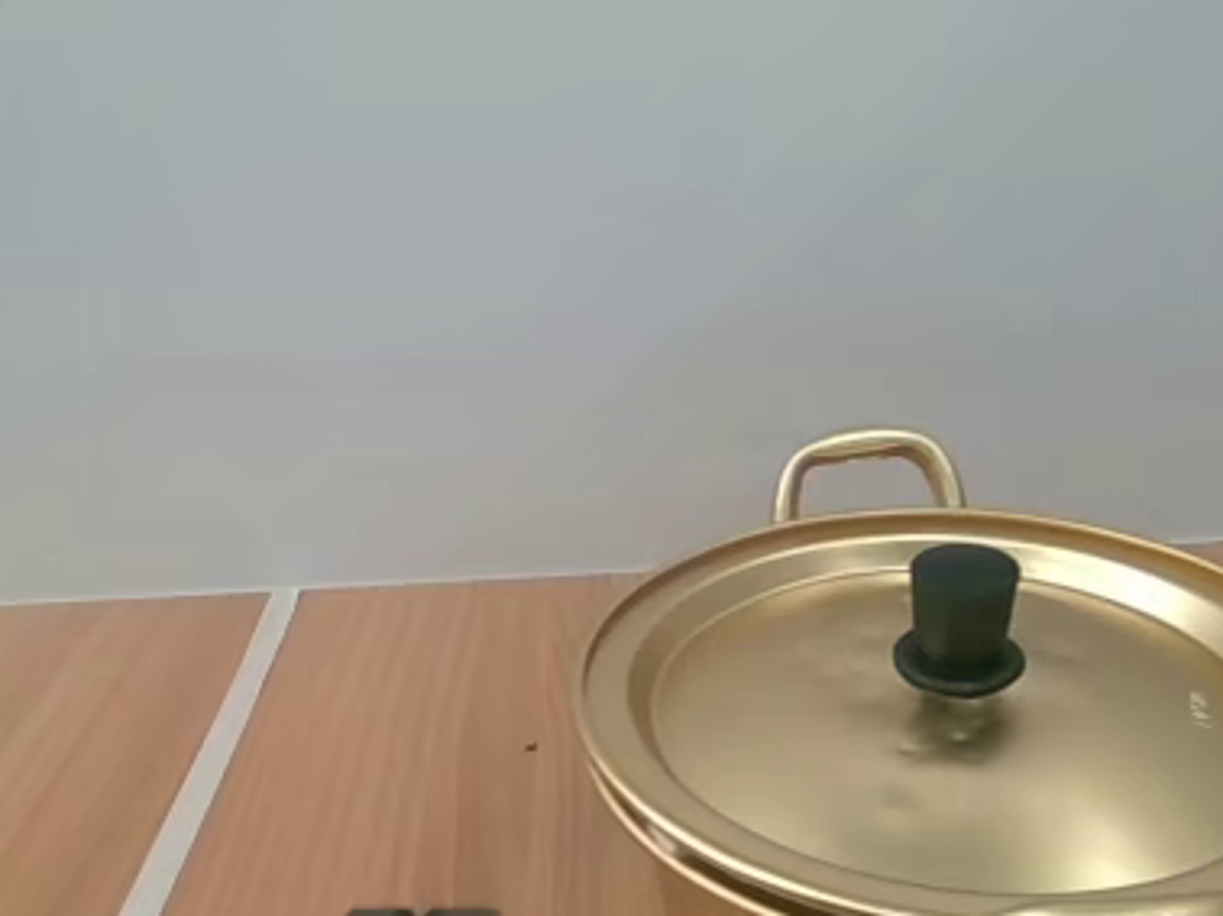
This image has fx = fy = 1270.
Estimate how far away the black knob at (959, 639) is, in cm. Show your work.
Actual span ≈ 3.3 cm
Edges: (959, 545), (959, 697)
Apparent span = 697 - 545 = 152 px
Depth = focal length · actual span / apparent span = 1270 · 3.3 / 152 = 27.6 cm
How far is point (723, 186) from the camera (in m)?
0.422
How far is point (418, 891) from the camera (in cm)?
34.3
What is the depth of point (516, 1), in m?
0.396
